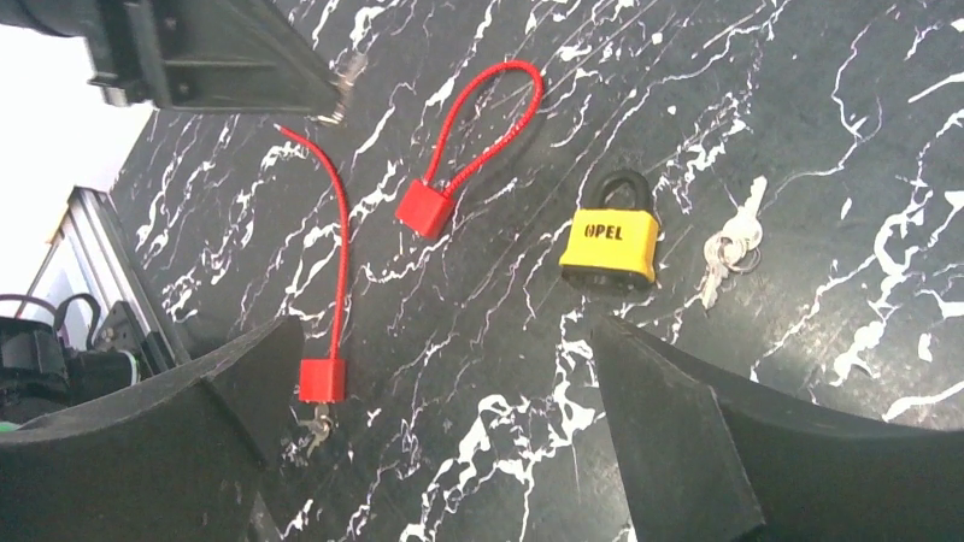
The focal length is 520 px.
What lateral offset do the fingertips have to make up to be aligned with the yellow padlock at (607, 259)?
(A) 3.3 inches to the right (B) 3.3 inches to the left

(A) 3.3 inches to the right

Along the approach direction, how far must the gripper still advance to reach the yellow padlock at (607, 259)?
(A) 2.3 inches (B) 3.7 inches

(B) 3.7 inches

